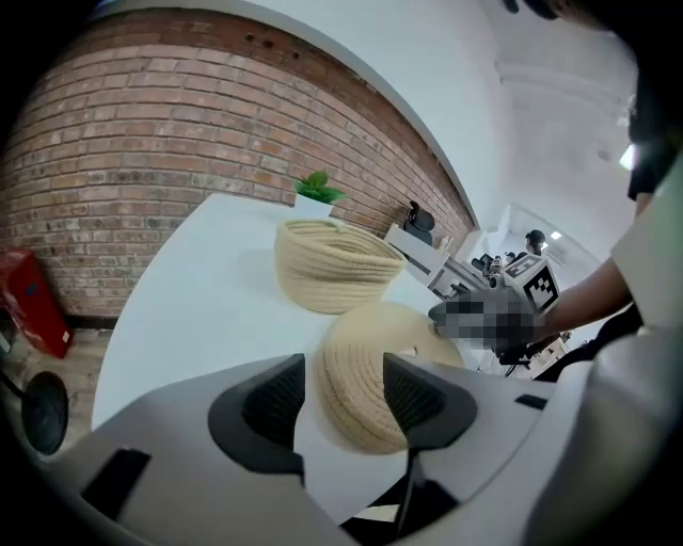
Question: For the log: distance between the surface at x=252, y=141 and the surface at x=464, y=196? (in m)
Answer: 1.796 meters

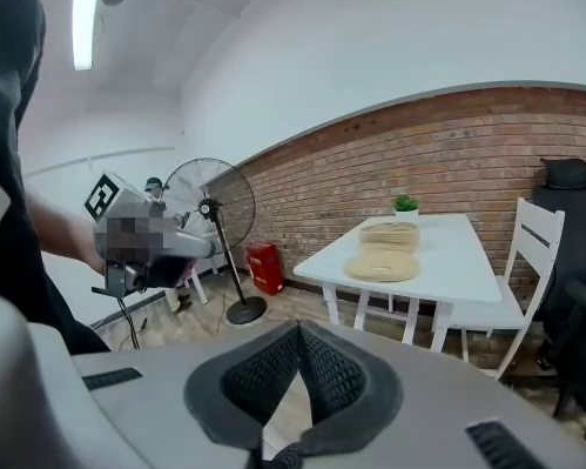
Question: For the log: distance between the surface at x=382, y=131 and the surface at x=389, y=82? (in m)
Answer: 0.294 meters

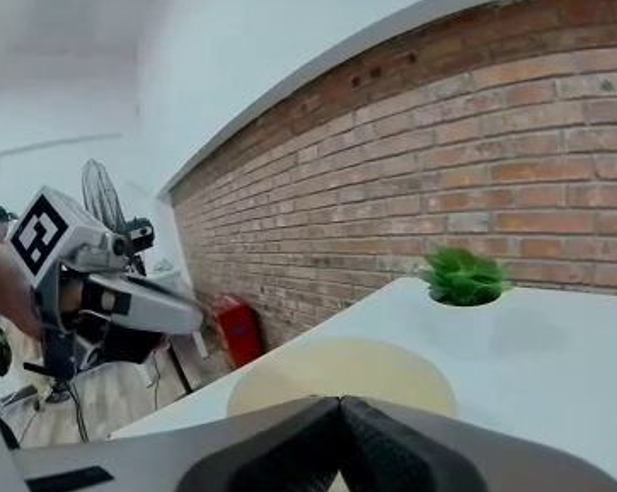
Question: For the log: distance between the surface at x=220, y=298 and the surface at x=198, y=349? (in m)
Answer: 0.826 meters

